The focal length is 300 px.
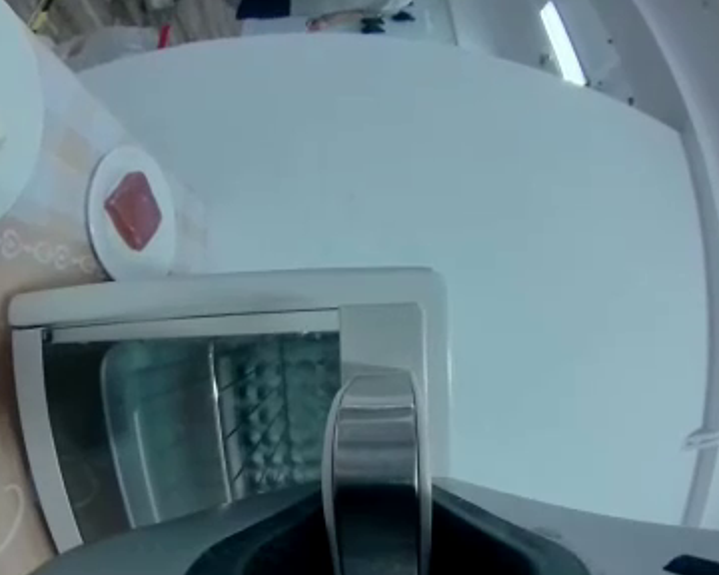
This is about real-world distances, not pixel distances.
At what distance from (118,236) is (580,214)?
2.473 feet

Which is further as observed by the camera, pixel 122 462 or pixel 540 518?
pixel 122 462

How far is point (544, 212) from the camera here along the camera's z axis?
0.538m

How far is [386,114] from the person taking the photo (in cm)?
53.6

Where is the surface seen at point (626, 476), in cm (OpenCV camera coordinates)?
(64.5, 43.7, 48.5)

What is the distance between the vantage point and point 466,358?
48.7 cm

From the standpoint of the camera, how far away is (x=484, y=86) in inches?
22.42

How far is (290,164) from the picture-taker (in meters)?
0.506

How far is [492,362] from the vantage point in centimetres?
49.0

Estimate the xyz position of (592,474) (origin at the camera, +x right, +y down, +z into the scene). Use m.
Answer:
(0.514, 0.398, 0.478)

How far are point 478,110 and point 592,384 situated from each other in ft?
2.000

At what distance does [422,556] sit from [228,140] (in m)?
0.609

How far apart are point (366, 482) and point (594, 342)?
0.656 m

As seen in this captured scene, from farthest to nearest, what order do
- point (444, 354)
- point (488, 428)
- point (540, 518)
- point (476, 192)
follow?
point (476, 192) → point (488, 428) → point (444, 354) → point (540, 518)

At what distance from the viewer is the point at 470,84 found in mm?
566

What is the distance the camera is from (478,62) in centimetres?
58.0

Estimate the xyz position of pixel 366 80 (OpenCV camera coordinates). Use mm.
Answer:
(10, -406, 545)

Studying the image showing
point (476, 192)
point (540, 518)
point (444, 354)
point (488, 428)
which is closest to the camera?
point (540, 518)

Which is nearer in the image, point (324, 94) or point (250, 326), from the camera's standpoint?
point (250, 326)

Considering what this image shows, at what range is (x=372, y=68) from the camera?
551 millimetres

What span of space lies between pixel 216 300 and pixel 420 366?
96mm

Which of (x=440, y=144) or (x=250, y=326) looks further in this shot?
(x=440, y=144)

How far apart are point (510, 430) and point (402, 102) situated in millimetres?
651
